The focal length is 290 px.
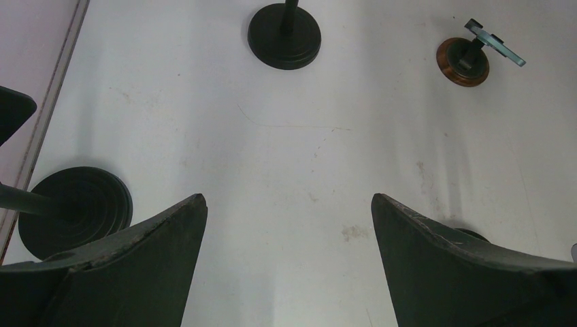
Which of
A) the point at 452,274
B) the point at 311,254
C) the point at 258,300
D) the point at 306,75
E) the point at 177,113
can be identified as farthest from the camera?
the point at 306,75

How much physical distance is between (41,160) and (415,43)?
568 mm

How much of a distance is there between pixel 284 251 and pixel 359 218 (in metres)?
0.110

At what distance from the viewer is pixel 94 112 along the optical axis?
37.8 centimetres

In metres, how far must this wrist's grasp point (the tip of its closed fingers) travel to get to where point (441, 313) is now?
0.085

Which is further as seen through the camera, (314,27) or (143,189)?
(314,27)

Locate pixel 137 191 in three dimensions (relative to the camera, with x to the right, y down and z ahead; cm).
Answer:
(-18.8, 3.3, 35.8)

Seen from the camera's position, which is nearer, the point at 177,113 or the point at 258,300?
the point at 258,300

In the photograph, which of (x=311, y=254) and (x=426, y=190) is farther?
(x=426, y=190)

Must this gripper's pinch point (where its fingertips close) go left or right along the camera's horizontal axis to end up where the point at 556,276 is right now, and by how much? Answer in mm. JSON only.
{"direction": "right", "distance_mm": 44}

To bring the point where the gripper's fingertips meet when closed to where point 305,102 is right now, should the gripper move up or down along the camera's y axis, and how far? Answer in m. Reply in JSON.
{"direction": "up", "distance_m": 0.108}

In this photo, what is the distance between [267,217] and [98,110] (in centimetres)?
26.1

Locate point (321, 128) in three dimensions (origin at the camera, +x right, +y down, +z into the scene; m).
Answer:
(0.044, -0.051, 0.419)

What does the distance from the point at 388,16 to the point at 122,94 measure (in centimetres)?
43.9

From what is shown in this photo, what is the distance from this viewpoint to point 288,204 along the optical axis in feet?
1.251

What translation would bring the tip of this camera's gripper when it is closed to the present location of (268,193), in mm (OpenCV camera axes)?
(-26, 21, 232)

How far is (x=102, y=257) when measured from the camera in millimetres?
73

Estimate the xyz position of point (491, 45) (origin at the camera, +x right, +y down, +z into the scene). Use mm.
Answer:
(265, -156, 381)

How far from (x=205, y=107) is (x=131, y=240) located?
33.8 cm

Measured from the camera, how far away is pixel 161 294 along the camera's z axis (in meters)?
0.099

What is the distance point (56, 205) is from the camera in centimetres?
31.1

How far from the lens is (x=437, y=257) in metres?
0.082

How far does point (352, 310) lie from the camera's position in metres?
0.356

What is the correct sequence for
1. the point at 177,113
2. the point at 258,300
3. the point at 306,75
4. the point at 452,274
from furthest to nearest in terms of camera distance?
the point at 306,75
the point at 177,113
the point at 258,300
the point at 452,274

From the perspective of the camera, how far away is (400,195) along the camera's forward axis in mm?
408

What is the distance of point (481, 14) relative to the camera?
0.534 metres

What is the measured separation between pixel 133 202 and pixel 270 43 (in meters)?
0.288
